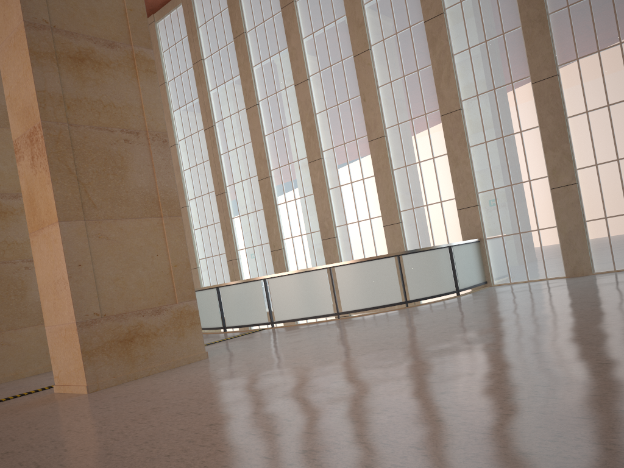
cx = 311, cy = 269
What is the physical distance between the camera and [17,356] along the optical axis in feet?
52.8

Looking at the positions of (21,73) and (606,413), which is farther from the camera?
(21,73)

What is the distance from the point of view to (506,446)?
430 cm

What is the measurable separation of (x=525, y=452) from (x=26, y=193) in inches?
445

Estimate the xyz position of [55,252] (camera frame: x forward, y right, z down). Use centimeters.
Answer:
(1112, -530, -35)

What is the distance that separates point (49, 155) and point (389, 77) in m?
14.2

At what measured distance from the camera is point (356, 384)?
743 cm

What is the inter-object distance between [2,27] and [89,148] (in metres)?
3.18

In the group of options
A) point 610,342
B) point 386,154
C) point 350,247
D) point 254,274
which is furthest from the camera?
point 254,274

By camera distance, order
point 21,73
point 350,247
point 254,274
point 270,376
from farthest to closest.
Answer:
point 254,274 > point 350,247 > point 21,73 > point 270,376

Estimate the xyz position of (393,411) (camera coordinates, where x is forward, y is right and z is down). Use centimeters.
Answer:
(585, 89, 154)

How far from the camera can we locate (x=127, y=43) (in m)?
12.7

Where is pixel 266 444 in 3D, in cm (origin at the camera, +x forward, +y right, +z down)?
(546, -46, 177)

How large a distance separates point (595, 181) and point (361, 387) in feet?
43.9

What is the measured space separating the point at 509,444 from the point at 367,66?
19686mm

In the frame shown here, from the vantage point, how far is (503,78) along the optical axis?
1835 centimetres

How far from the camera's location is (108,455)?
6078 mm

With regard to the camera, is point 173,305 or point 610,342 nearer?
point 610,342

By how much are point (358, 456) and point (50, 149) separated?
9420 mm

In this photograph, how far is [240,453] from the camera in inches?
209

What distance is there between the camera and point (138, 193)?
1237 cm

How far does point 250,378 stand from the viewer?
9.39m

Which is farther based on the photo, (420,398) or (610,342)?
(610,342)
